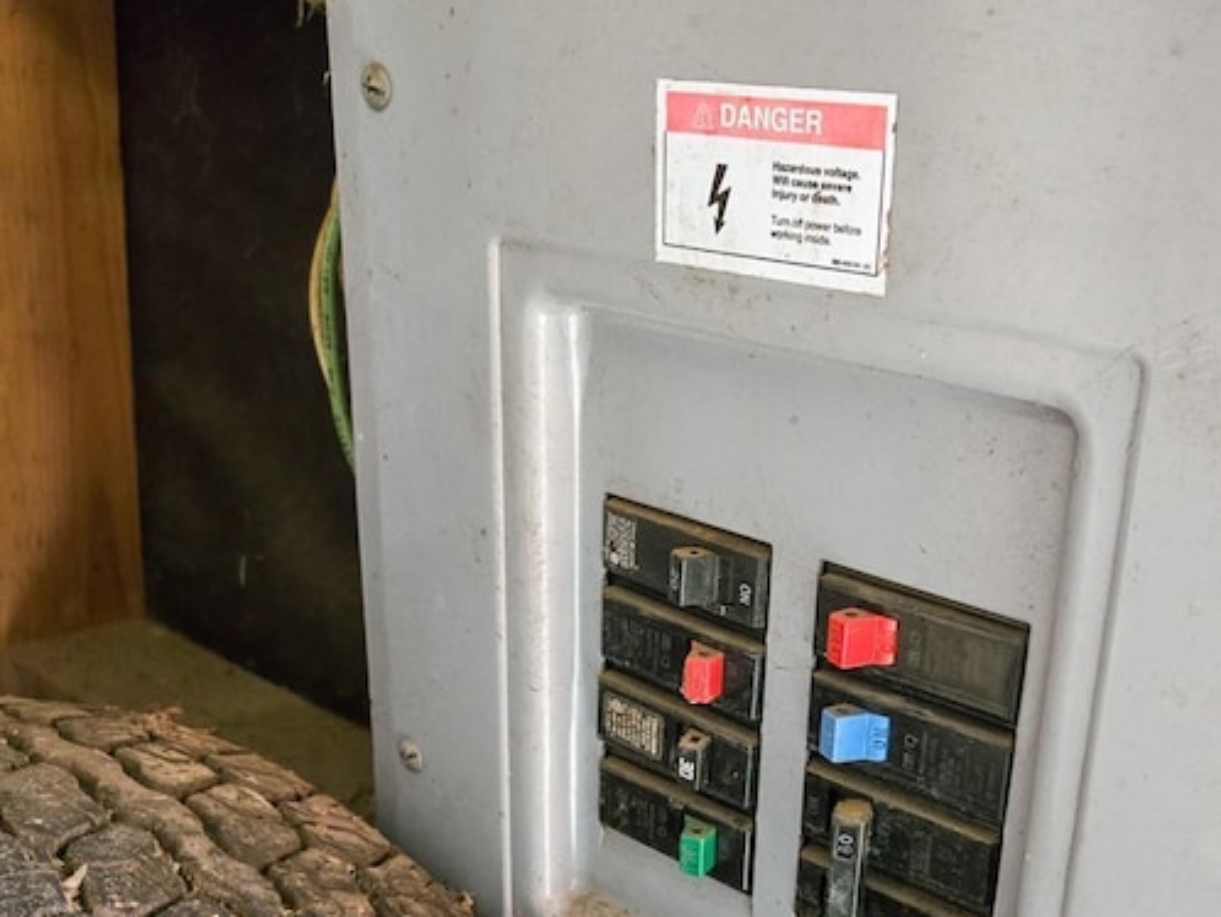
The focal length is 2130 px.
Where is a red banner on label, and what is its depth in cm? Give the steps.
Pixel: (780, 118)
Edges: (665, 111), (886, 128)
Size in pixels = √((886 − 665)² + (128 − 111)²) = 222 px
Real size ≈ 5.9 cm
Depth = focal length × real size / size in pixels = 2130 × 5.9 / 222 = 56.6 cm
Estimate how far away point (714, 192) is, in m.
0.588
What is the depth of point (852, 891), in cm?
64.0
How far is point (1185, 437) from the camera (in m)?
0.524
